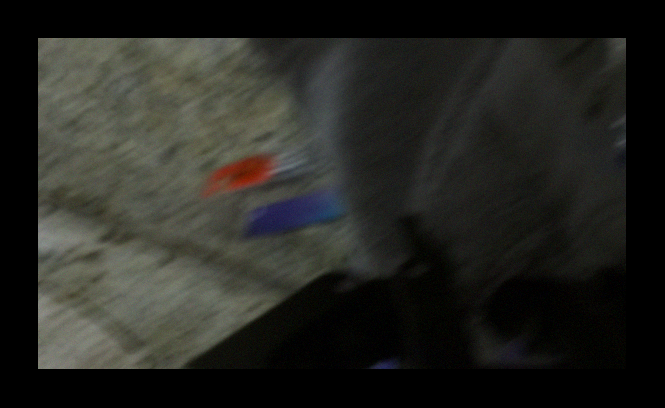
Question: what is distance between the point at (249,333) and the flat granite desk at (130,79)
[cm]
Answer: About 41.1 cm.

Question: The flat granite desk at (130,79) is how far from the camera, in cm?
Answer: About 45.4 cm.

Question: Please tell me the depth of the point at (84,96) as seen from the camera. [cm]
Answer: About 46.9 cm.

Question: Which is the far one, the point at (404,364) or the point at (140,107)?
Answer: The point at (140,107).

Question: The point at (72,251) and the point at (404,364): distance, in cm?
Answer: About 40.8 cm.

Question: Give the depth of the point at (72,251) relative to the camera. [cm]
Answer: About 42.5 cm.

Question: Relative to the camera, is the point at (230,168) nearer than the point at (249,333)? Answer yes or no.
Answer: No.

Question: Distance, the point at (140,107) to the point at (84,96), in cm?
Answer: About 5.1 cm.

